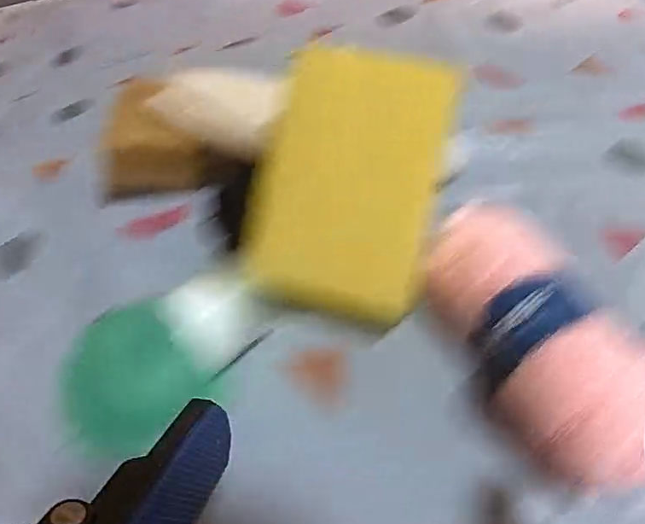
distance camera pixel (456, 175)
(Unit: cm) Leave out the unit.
28.9

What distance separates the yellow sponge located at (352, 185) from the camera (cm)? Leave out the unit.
20.5

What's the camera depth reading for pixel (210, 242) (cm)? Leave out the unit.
26.9

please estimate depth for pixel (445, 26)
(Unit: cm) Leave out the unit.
41.5

